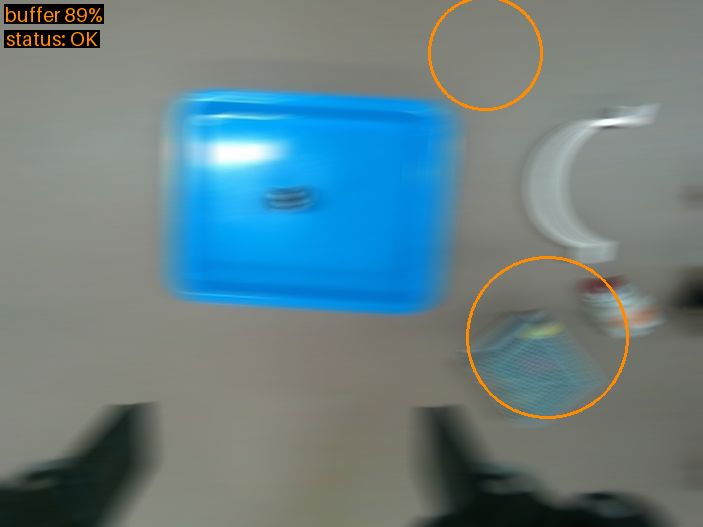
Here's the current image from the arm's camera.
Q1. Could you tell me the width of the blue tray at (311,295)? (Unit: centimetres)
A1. 33.5

